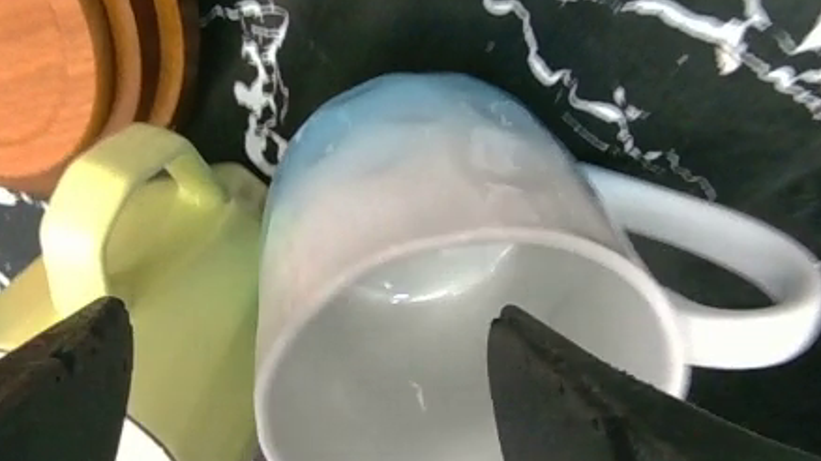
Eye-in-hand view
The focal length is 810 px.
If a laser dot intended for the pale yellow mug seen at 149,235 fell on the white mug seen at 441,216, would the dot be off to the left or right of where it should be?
right

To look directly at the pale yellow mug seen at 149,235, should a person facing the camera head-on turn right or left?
right

